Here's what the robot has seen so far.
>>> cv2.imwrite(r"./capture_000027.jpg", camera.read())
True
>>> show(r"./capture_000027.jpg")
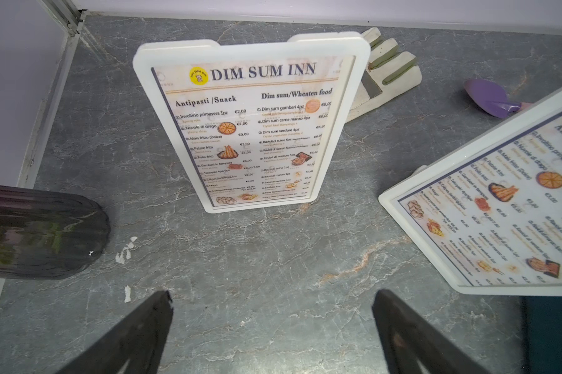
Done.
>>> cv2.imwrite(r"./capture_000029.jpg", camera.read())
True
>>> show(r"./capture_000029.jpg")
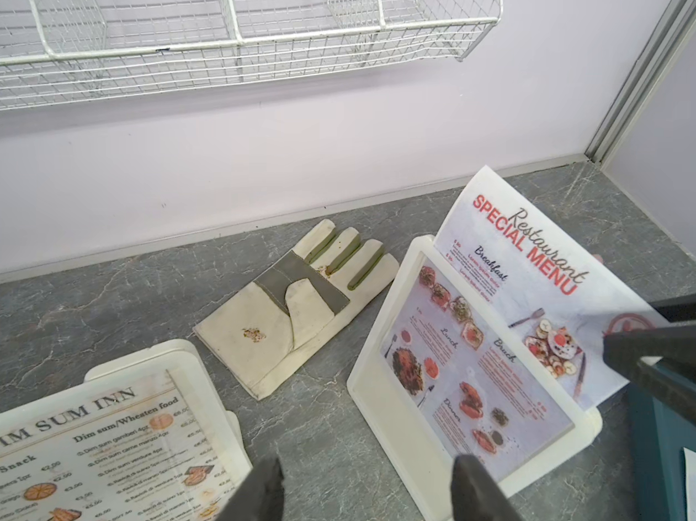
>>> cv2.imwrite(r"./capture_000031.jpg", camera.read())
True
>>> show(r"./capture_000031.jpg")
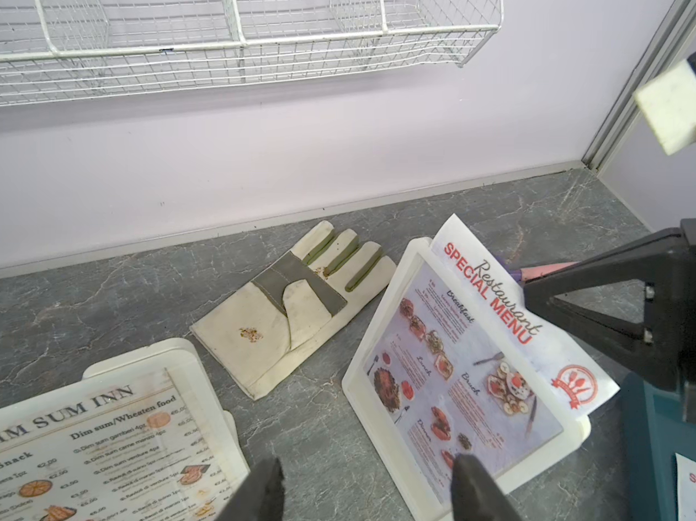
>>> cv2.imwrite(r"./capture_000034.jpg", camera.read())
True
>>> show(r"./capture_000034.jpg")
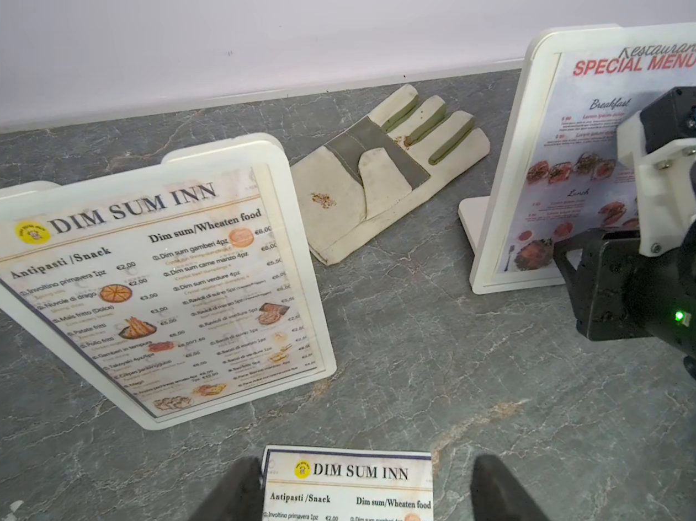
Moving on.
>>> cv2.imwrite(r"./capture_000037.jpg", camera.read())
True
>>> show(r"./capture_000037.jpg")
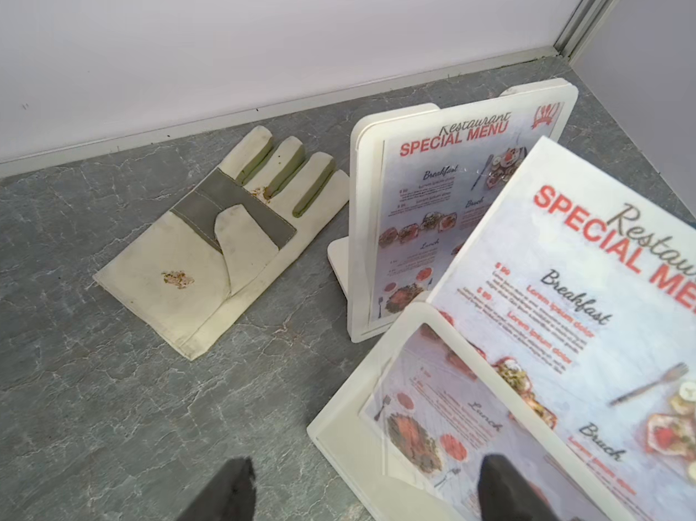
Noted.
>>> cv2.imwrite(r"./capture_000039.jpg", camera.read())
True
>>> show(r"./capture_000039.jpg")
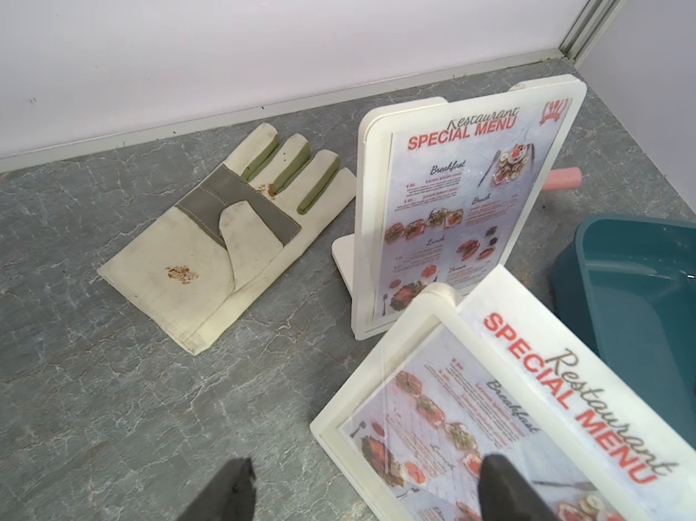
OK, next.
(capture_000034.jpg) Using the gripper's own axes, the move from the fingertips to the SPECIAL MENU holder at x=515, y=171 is five inches right, one inch up and eight inches forward.
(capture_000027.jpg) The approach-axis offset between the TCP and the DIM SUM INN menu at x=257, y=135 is six inches.
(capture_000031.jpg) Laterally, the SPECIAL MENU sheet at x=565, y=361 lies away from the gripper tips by four inches right.
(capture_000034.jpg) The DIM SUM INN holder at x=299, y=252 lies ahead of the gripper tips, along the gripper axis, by six inches.
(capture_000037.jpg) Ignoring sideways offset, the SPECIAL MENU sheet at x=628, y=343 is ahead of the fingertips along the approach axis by two inches.
